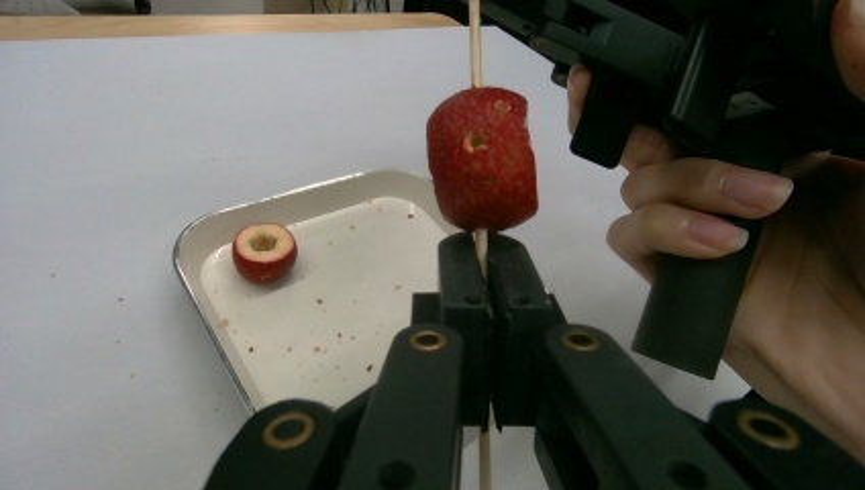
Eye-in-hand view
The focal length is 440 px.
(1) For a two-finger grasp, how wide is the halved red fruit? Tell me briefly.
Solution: Looks like 2.8 cm.
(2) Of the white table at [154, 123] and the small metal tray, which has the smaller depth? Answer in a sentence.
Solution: The small metal tray is the nearer one.
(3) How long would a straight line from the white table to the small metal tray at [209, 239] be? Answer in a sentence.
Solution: The distance is about 12.4 cm.
